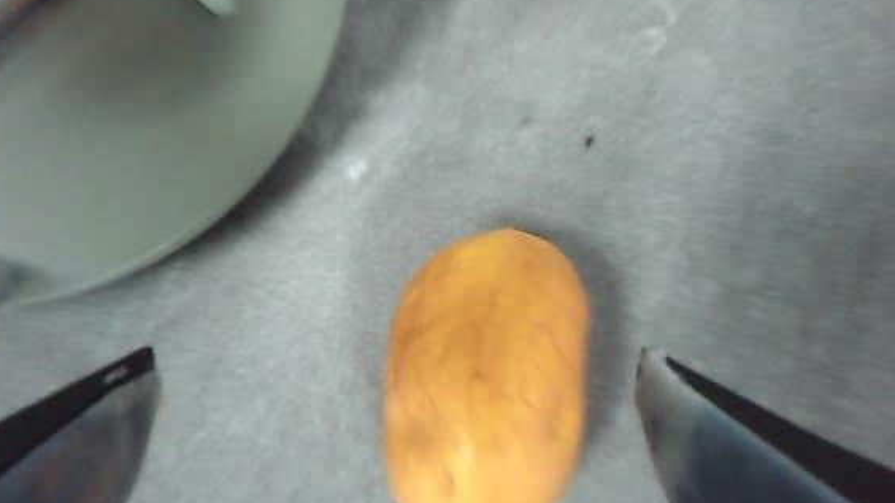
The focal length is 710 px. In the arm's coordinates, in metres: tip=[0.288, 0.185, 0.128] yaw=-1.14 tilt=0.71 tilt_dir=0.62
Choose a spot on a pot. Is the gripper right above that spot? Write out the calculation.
Pot: pixel (118, 78)
Where the gripper would land: (431, 397)
Error right in the image ≈ -0.070 m
Error up in the image ≈ 0.070 m
Image right, in the arm's axes = (cos(yaw), sin(yaw)) = (cos(-1.14), sin(-1.14)) = (0.418, -0.909)
Image up, in the arm's axes = (-sin(yaw), cos(yaw)) = (0.909, 0.418)
Move = error right × image right + error up × image up = -0.070 × (0.418, -0.909) + 0.070 × (0.909, 0.418) = (0.034, 0.093) m
Goal = tip + move = (0.288, 0.185) + (0.034, 0.093) = (0.322, 0.278) m
Distance to move = √(0.034² + 0.093²) = 0.099 m
Lined up (within 0.02 m)? 0.099 ≥ 0.02, so no
